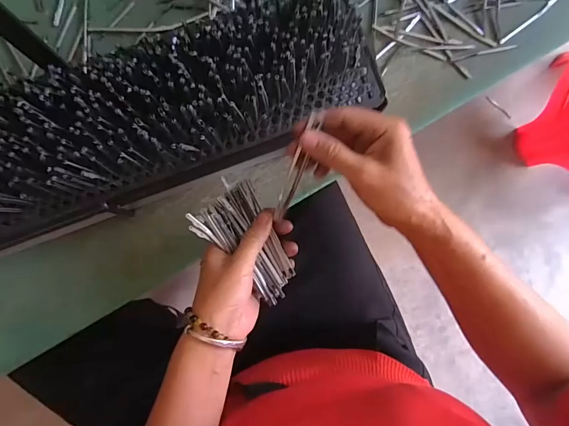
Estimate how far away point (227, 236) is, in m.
0.326
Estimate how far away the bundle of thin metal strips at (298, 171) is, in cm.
31.4
